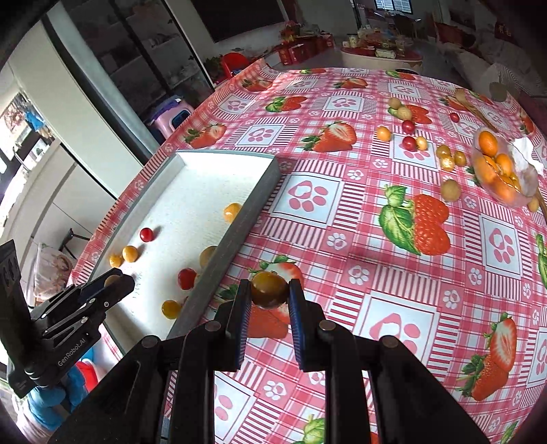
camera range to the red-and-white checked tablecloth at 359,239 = 7.5 in
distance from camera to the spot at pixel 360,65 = 43.4 in
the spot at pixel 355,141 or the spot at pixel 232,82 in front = the spot at pixel 355,141
